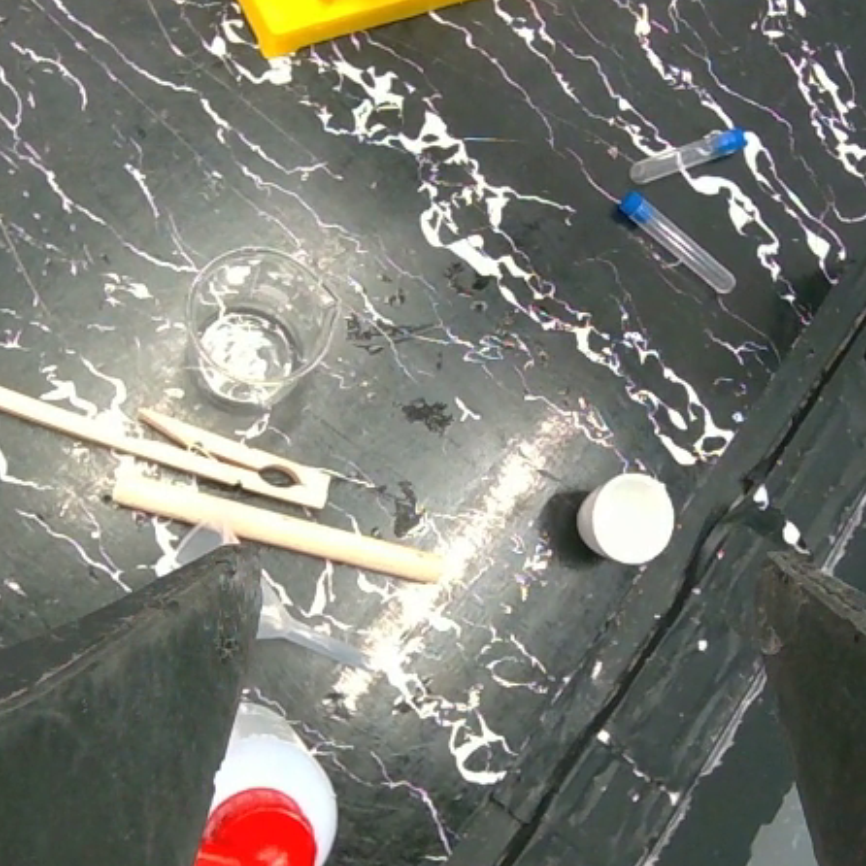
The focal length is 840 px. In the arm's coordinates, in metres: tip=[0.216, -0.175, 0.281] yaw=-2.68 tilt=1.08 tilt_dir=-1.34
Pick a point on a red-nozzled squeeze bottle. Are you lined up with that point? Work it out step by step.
Red-nozzled squeeze bottle: pixel (263, 826)
Spot straight below the gripper: (287, 583)
Error right in the image ~ -0.023 m
Error up in the image ~ -0.073 m
Image right, in the arm's axes = (cos(yaw), sin(yaw)) = (cos(-2.68), sin(-2.68)) = (-0.895, -0.445)
Image up, in the arm's axes = (-sin(yaw), cos(yaw)) = (0.445, -0.895)
Move = error right * image right + error up * image up = -0.023 * (-0.895, -0.445) + (-0.073) * (0.445, -0.895) = (-0.012, 0.076) m
Target = tip + move = (0.216, -0.175) + (-0.012, 0.076) = (0.204, -0.099) m
Length of the move = sqrt((-0.012)**2 + 0.076**2) = 0.077 m
Lined up (within 0.02 m)? 0.077 >= 0.02, so no
